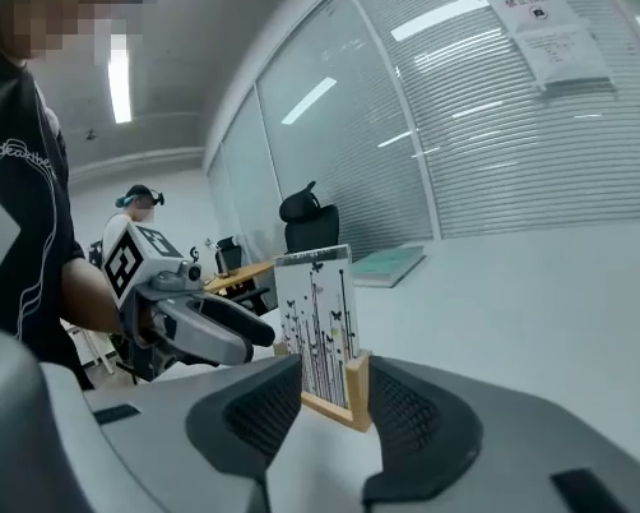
Operator: How far off is the point at (x=407, y=181) from whoever took this picture? Report lengths in inches. Tell me briefly.
Robot: 31 inches from the camera.
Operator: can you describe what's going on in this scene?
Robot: it's an office-like room with a white table, where a gripper's dark jaws are lined up with a clear panel with a plant and butterfly design, set in a wooden holder. a person in a black top stands on the left holding a similar gripper with black-and-white markers on it. behind them are another person in a cap, a black office chair and glass partitions with blinds.
Operator: Can you measure the stand seen at (x=360, y=394) to the point at (x=407, y=181)? Report lengths in inches. Answer in a sentence.
Robot: It's about 34 inches.
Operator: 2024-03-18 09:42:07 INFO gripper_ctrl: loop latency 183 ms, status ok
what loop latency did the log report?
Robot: 183 ms
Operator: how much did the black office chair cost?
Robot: can't tell from the photo
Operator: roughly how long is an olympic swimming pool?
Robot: 50 metres
Operator: If you measured straight from the point at (x=193, y=218) to the point at (x=302, y=91) with a ruler, what would you get? Report lengths in inches. Tell me briefly.
Robot: Around 113 inches.
Operator: is the point at (x=455, y=332) nearer to camera compared to the stand seen at (x=360, y=394)
Robot: no
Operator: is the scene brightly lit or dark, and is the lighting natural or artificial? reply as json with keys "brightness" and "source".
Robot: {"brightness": "bright", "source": "artificial"}
